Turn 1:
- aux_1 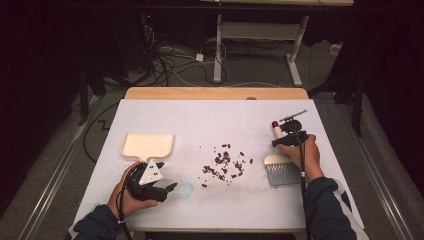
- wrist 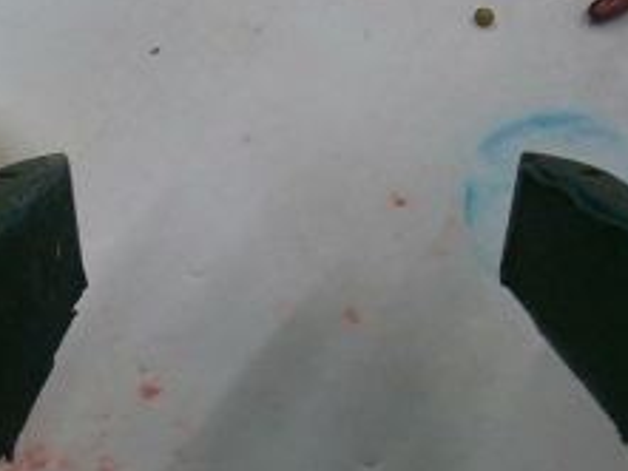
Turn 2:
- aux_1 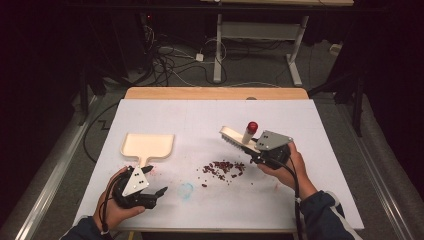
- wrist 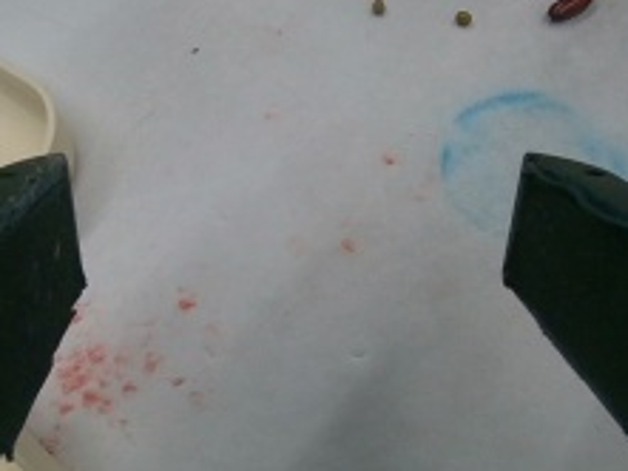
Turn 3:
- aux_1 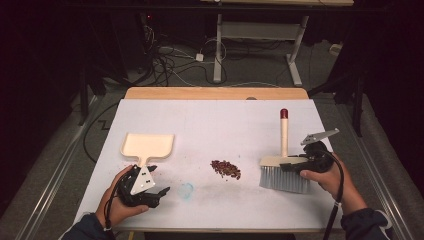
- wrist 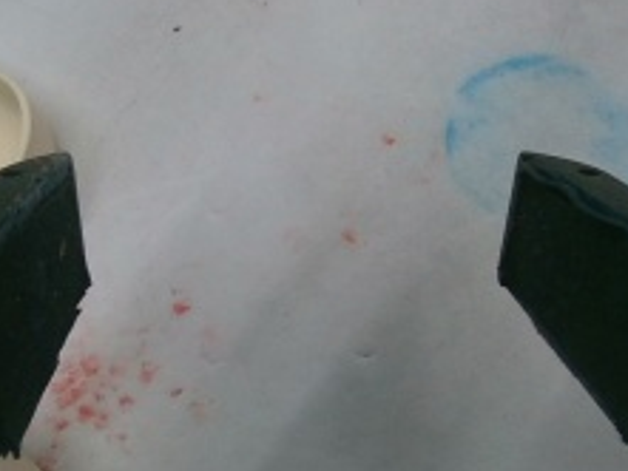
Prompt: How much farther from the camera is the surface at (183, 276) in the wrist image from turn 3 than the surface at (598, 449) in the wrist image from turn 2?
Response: 2.5 cm.

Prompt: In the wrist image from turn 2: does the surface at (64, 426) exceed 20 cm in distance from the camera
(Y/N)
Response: N.

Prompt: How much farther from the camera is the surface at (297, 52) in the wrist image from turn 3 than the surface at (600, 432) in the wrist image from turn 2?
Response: 4.9 cm.

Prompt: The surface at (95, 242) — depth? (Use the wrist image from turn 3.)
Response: Roughly 16.9 cm.

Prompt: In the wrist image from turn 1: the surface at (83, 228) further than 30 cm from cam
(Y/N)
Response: N.

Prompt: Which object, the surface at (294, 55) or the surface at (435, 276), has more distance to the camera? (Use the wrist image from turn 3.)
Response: The surface at (294, 55).

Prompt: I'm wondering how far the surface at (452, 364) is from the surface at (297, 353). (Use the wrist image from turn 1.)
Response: Roughly 3.1 cm.

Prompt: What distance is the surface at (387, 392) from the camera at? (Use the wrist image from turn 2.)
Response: Roughly 14.4 cm.

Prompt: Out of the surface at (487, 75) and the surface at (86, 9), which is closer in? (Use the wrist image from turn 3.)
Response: The surface at (487, 75).

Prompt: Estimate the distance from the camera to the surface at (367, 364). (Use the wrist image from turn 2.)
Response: Roughly 14.9 cm.

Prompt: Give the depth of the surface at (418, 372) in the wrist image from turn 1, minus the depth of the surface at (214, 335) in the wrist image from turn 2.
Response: -3.3 cm.

